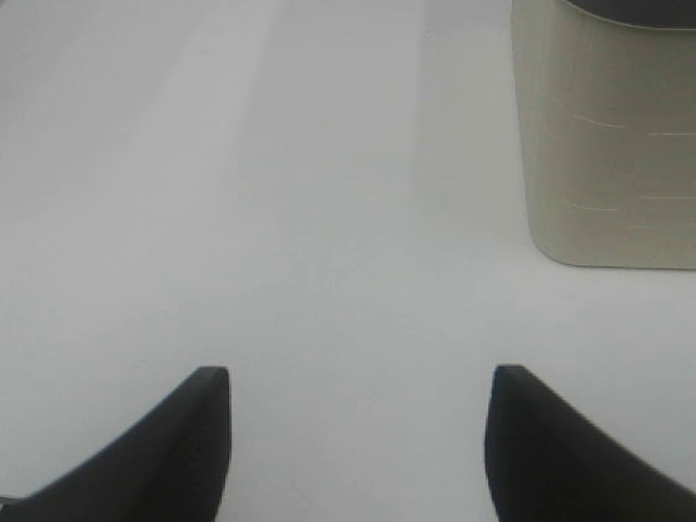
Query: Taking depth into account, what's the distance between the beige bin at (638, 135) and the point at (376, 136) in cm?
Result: 24.6 cm.
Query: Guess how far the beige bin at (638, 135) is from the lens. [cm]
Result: 32.5 cm.
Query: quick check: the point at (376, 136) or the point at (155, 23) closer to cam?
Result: The point at (376, 136).
